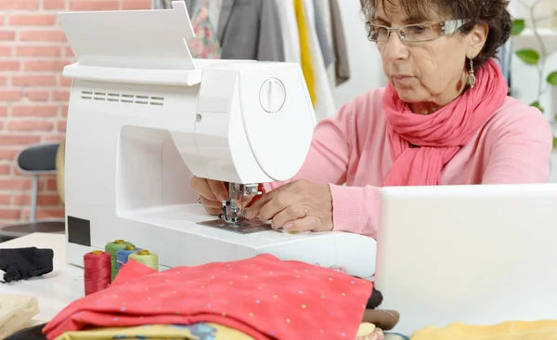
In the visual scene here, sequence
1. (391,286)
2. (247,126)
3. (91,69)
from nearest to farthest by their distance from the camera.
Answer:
(391,286) → (247,126) → (91,69)

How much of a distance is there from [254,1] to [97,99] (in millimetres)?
1390

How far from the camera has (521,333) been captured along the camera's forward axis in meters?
0.99

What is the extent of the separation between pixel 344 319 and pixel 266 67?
0.57 meters

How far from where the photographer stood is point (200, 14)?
2.90m

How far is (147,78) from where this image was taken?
4.82 ft

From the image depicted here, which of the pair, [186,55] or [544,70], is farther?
[544,70]

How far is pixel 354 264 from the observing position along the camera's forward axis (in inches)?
55.5

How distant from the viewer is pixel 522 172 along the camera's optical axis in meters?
1.60

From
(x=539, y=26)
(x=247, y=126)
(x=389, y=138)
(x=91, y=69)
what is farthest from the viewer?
(x=539, y=26)

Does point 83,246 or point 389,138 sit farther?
point 389,138

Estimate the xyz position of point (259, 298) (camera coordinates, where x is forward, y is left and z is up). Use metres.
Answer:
(0.91, 0.02, -0.16)

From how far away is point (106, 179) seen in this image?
158 centimetres

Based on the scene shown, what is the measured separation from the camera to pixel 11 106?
3.56 meters

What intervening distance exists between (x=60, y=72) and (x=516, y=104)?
2.44 meters

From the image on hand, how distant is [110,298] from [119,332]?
6cm

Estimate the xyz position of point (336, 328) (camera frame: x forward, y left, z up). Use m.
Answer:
(0.92, -0.07, -0.19)

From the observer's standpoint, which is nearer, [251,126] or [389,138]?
[251,126]

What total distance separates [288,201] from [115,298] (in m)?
0.59

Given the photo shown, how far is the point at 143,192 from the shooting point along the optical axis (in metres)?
1.60

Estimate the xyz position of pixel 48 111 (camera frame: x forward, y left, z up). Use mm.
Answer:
(3570, 1101, 278)

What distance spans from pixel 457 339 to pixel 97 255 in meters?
0.70

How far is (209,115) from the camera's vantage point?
1.35m
